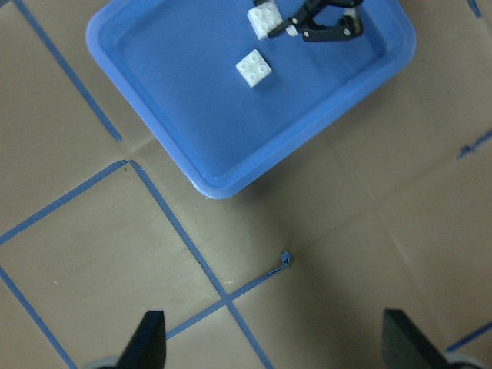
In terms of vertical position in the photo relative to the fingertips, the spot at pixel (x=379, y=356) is further down.
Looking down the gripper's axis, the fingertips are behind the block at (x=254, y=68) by 31.7 cm.
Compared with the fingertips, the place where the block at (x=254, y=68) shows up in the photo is higher.
